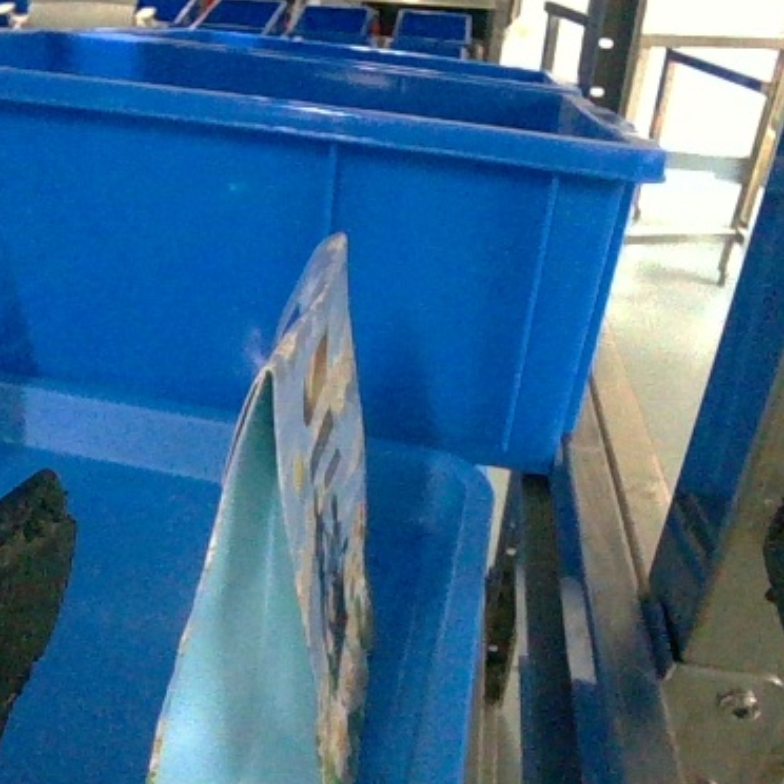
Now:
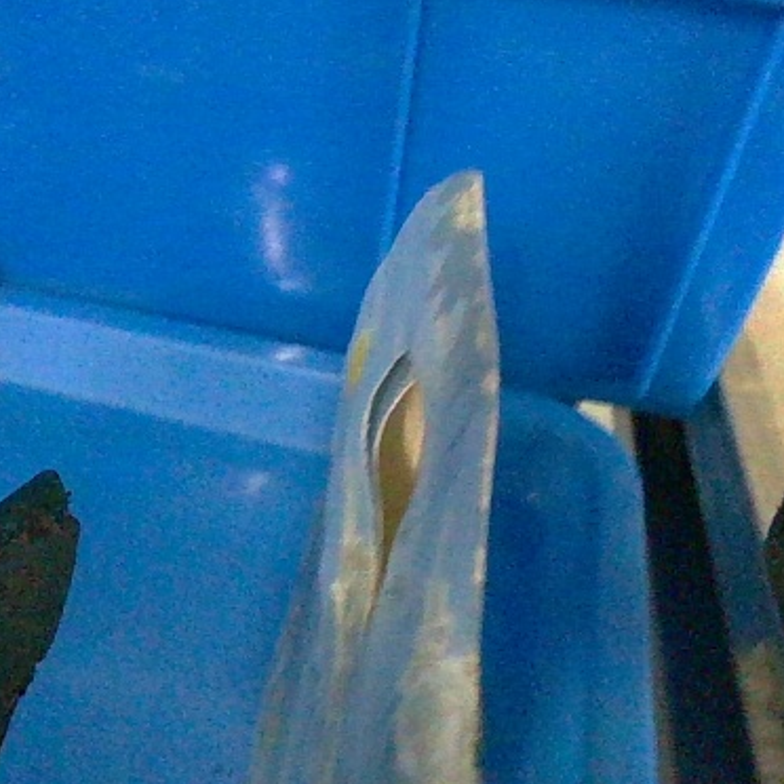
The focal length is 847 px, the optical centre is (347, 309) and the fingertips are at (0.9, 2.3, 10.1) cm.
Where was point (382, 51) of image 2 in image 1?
[313, 205]
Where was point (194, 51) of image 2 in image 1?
[189, 208]
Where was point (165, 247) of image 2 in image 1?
[161, 345]
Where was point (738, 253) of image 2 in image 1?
[555, 342]
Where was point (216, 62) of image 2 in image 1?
[202, 215]
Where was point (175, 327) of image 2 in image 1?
[163, 403]
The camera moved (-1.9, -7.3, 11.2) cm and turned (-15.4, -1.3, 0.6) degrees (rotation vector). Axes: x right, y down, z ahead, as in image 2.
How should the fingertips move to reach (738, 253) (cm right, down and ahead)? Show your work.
Same point in image 1: (555, 342)
Lens distortion: small
Without the rotation = (555, 342) rotated by (15.4, 1.3, -0.6) degrees = (581, 108)
Shift in x = 581 - 738 = -157 px
Pixels from centre = 581 - 347 = 234 px
Depth = (focal length * move right - pixels from centre * move ahead) / shift = (847 * (-1.9) - 234 * 11.2) / (-157) = (-1609.3 - 2620.8) / (-157) = -4230.1 / (-157) = 26.9 cm
Right of the camera = (x - centre x) * depth / focal length = (738 - 347) * 26.9 / 847 = 12.4 cm
Down from the camera = (y - centre y) * depth / focal length = (253 - 309) * 26.9 / 847 = -1.8 cm
From the fingertips = (right, down, depth) - fingertips = (12.4, -1.8, 26.9) - (0.9, 2.3, 10.1) = (11.5, -4.1, 16.8) cm
Between the fingers? no
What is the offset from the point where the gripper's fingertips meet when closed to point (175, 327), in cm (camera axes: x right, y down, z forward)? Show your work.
Same point in image 1: (163, 403)
Lens distortion: small
Without the rotation = (163, 403) rotated by (15.4, 1.3, -0.6) degrees = (182, 176)
Shift in y = 176 - 327 = -151 px
Pixels from centre = 176 - 309 = -133 px
Depth = (focal length * move down - pixels from centre * move ahead) / shift = (847 * (-7.3) - (-133) * 11.2) / (-151) = (-6183.1 - (-1489.6)) / (-151) = -4693.5 / (-151) = 31.1 cm
Right of the camera = (x - centre x) * depth / focal length = (175 - 347) * 31.1 / 847 = -6.3 cm
Down from the camera = (y - centre y) * depth / focal length = (327 - 309) * 31.1 / 847 = 0.7 cm
From the fingertips = (right, down, depth) - fingertips = (-6.3, 0.7, 31.1) - (0.9, 2.3, 10.1) = (-7.2, -1.6, 21.0) cm
Between the fingers? no
